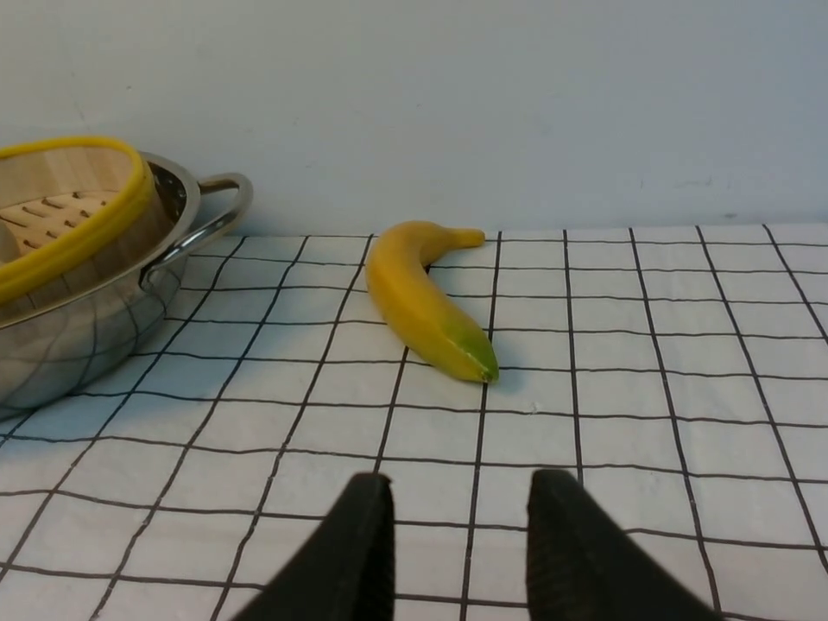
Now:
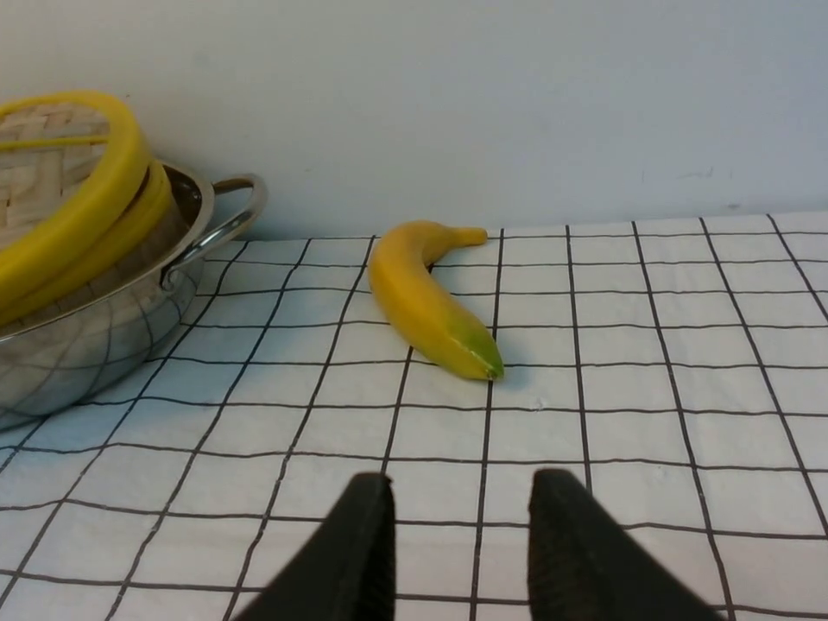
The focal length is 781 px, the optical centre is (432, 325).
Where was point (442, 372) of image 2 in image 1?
[437, 373]
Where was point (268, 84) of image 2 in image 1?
[270, 80]
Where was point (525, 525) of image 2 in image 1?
[517, 527]
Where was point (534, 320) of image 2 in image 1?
[530, 323]
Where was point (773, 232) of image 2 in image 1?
[769, 243]
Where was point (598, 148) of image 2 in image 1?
[598, 155]
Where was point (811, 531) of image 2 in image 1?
[800, 541]
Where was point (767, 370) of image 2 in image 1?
[761, 379]
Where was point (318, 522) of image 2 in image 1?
[314, 520]
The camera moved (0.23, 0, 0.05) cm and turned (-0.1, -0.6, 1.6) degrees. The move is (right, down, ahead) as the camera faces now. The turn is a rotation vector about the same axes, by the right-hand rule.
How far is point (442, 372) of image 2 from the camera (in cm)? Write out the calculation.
In image 1: (437, 373)
Lens distortion: small
With the camera's turn undone = (437, 373) rotated by (0.1, 0.6, -1.6) degrees = (446, 371)
Disparity in x = 446 − 442 = 4 px, too small to triangulate
Depth by eye ≈ 43.9 cm
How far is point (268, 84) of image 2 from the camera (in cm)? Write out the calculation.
In image 1: (270, 80)
Lens distortion: small
With the camera's turn undone = (270, 80) rotated by (0.1, 0.6, -1.6) degrees = (272, 84)
Disparity in x = 272 − 268 = 4 px, too small to triangulate
Depth by eye ≈ 53.9 cm
